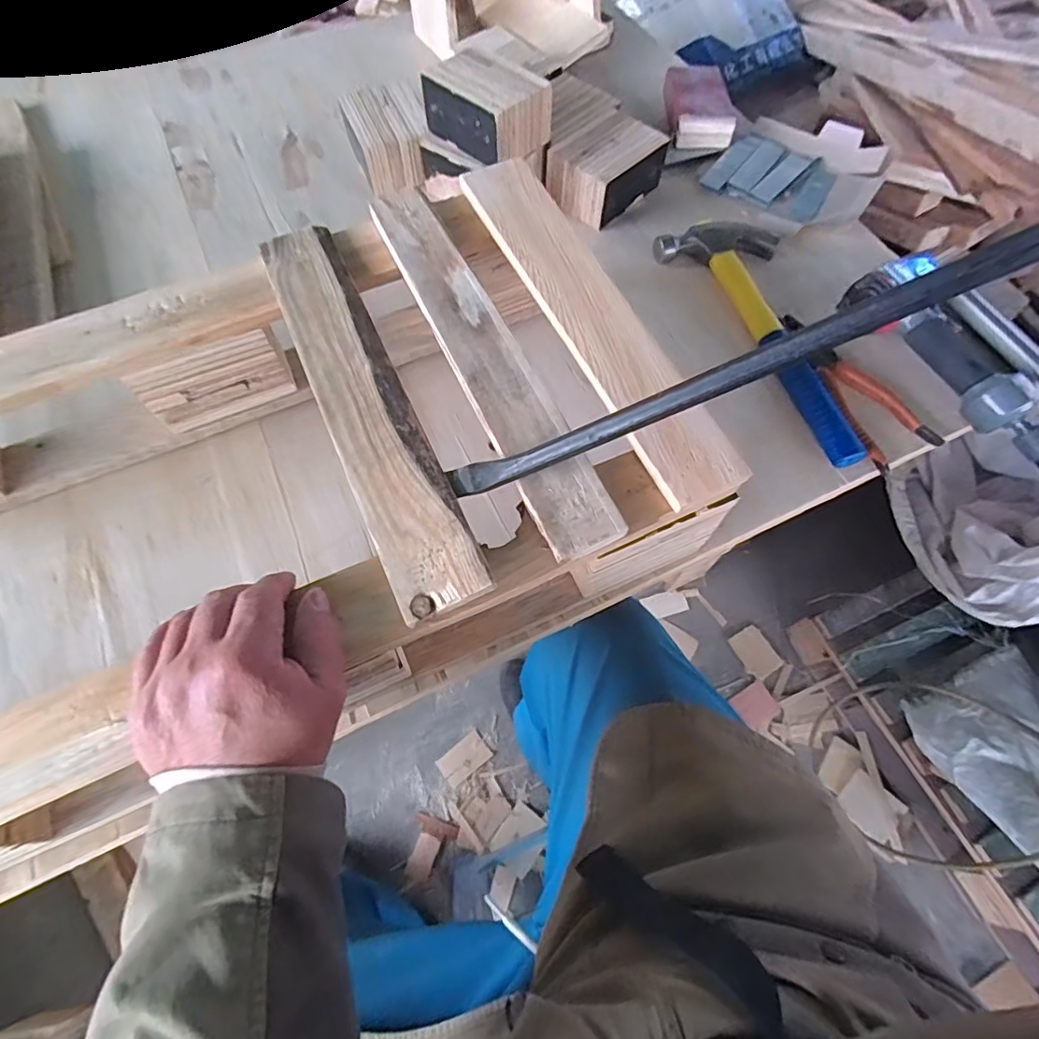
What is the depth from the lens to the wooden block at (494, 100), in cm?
62.8
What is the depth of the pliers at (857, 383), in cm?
56.4
